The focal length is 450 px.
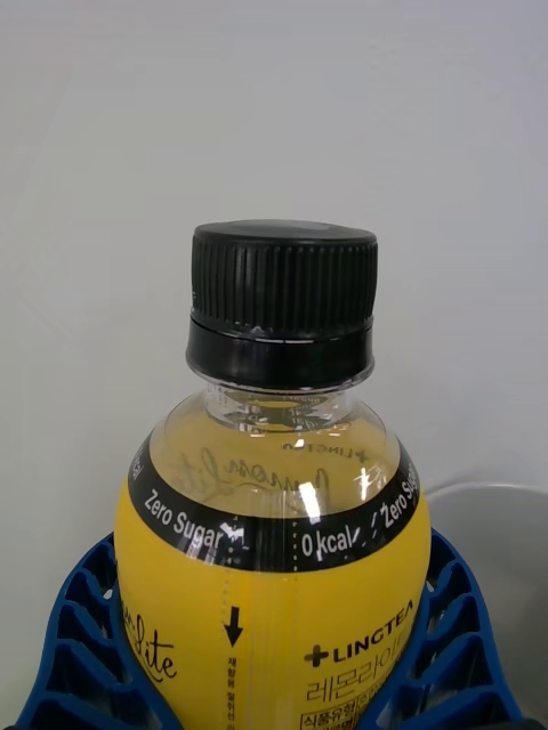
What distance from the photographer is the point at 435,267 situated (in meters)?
0.266

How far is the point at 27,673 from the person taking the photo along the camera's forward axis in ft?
0.759

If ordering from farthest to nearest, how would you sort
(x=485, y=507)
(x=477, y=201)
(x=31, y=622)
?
(x=485, y=507) → (x=477, y=201) → (x=31, y=622)

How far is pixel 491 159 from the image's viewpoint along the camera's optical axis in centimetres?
25.6

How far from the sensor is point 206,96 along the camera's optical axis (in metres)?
0.179

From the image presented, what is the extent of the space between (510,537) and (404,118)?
1.107 ft

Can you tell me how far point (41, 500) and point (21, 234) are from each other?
0.381 ft

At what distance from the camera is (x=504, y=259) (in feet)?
0.952

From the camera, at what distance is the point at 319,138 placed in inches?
8.11

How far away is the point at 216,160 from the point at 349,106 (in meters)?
0.072

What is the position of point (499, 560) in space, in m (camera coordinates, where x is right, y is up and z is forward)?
(0.196, -0.167, 0.383)

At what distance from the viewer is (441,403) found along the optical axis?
0.314 metres

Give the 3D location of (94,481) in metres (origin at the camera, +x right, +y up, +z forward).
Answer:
(-0.084, -0.054, 0.210)

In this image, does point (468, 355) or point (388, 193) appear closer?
point (388, 193)

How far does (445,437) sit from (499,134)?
20.2 cm

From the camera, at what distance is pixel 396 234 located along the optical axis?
0.803ft

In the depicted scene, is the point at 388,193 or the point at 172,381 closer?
the point at 172,381

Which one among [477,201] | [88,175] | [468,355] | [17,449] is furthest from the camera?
[468,355]

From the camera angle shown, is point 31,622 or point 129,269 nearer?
point 129,269

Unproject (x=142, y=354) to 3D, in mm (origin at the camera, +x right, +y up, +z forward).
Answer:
(-58, 6, 200)

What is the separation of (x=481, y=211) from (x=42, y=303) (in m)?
0.244

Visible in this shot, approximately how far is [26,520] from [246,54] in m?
0.223

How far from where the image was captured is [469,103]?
0.237 meters
